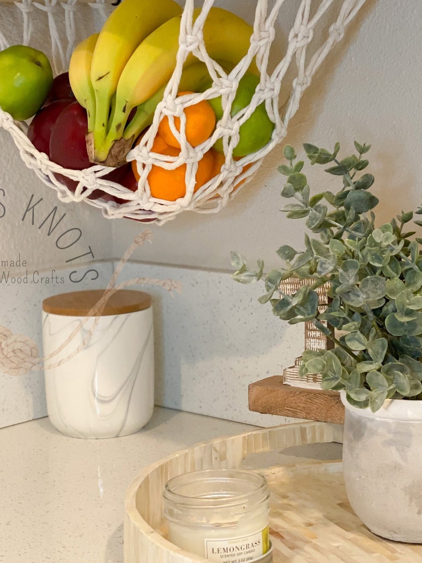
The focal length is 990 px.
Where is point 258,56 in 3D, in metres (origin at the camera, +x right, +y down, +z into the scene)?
(0.04, -0.19, 0.84)

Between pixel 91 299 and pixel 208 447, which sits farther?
pixel 91 299

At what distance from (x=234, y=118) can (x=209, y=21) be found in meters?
0.10

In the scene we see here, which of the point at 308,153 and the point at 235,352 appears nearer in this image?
the point at 308,153

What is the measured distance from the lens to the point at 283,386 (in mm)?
906

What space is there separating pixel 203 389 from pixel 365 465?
0.46 metres

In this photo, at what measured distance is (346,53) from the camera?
3.31 ft

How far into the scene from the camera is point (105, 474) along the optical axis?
1.02 m

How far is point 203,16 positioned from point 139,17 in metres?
0.16

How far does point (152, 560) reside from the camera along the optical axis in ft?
2.30

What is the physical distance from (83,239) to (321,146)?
1.19 feet

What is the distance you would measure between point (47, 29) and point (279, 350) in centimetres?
47

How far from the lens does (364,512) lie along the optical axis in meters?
0.77

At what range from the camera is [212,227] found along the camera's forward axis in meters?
1.18

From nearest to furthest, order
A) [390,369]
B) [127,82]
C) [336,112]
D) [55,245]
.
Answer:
[390,369], [127,82], [336,112], [55,245]

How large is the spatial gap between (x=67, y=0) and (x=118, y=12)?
0.26 meters

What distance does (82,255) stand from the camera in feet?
4.14

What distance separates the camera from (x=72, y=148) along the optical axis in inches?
36.0

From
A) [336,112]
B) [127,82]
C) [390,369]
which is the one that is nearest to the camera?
[390,369]

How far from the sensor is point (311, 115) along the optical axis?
105 centimetres

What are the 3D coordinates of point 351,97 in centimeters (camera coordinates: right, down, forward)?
(15, -19, 102)

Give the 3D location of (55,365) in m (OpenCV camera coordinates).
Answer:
(-0.18, 0.09, 1.13)
